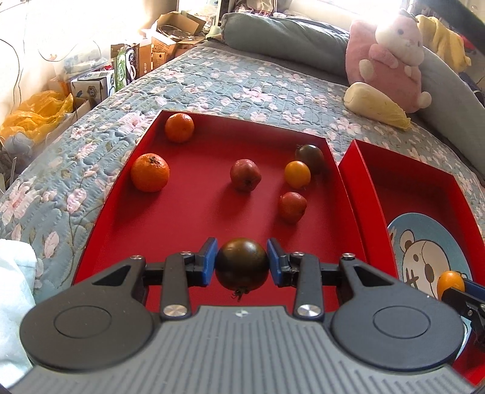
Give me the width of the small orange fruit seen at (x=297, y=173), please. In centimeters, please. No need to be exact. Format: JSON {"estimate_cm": 3}
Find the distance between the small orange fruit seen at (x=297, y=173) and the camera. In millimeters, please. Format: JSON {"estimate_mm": 256}
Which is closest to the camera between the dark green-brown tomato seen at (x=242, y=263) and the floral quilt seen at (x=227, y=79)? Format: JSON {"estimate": "dark green-brown tomato"}
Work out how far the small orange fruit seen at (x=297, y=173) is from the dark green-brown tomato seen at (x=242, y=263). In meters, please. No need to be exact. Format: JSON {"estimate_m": 0.16}
